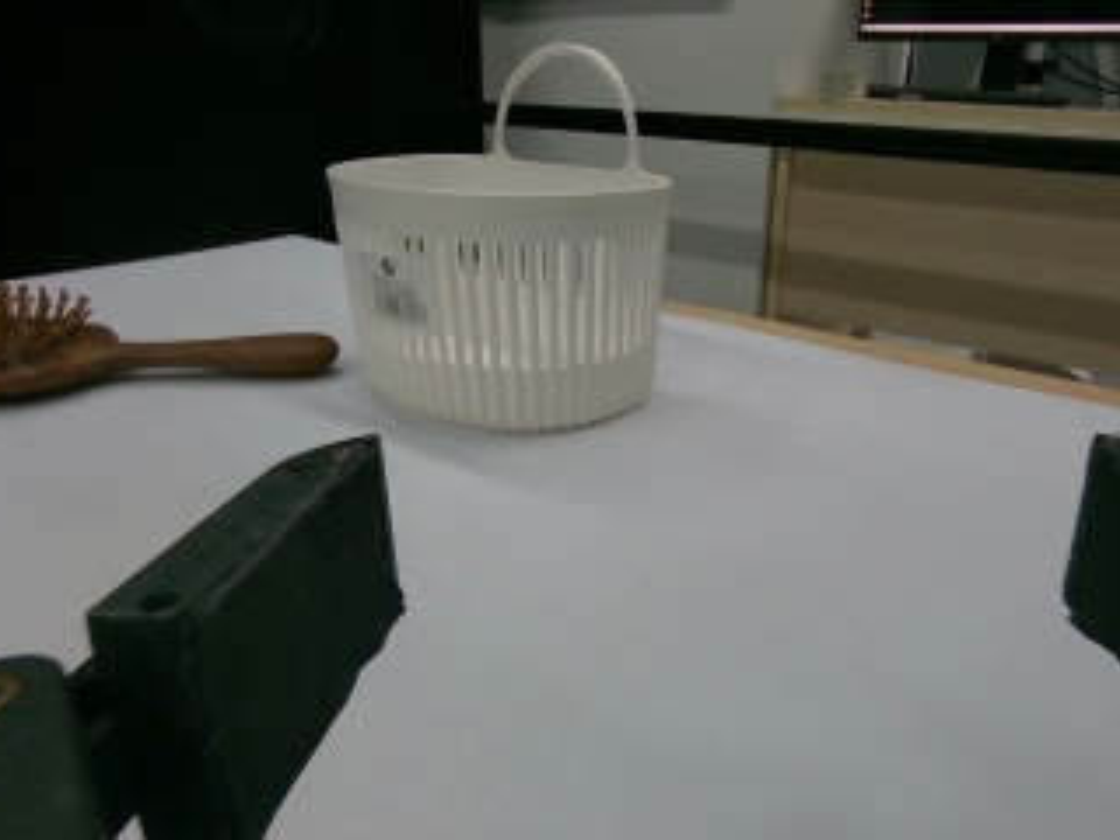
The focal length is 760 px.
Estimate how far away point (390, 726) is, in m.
0.179
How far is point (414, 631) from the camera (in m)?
0.210
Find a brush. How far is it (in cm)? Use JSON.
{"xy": [78, 351], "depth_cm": 35.7}
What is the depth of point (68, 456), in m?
0.295
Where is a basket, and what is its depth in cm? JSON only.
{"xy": [502, 288], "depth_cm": 29.6}
